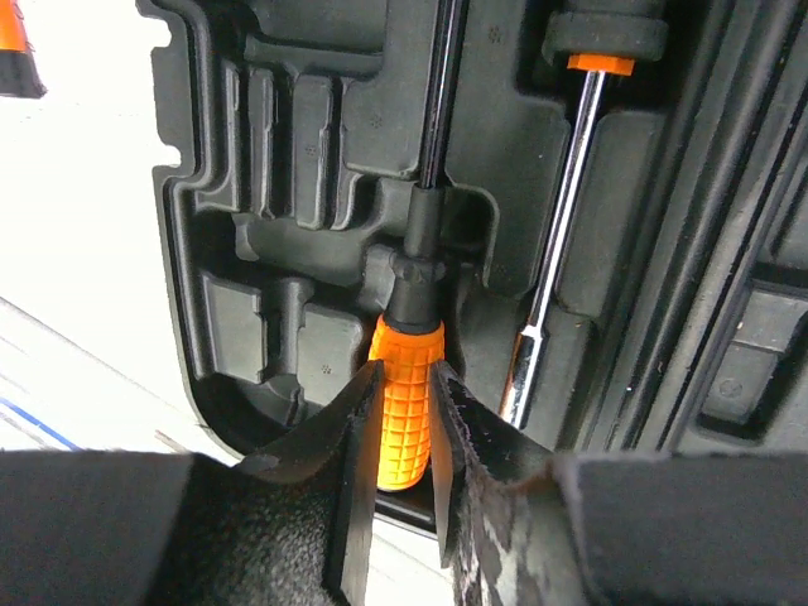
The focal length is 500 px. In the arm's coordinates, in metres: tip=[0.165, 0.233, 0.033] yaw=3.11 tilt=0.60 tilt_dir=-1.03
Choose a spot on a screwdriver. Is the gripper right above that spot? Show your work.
Screwdriver: at (408, 337)
Spot straight below the gripper: (406, 370)
Error right in the picture: about 0.002 m
Error up in the picture: about 0.012 m
Picture right, in the arm's axes = (cos(yaw), sin(yaw)) = (cos(3.11), sin(3.11)) = (-1.000, 0.032)
Picture up, in the arm's axes = (-sin(yaw), cos(yaw)) = (-0.032, -1.000)
Move = error right * picture right + error up * picture up = 0.002 * (-1.000, 0.032) + 0.012 * (-0.032, -1.000) = (-0.002, -0.012) m
Target = tip + move = (0.165, 0.233) + (-0.002, -0.012) = (0.163, 0.221) m
Length of the move = sqrt((-0.002)^2 + (-0.012)^2) = 0.012 m
Lined up (within 0.02 m)? 0.012 < 0.02, so yes
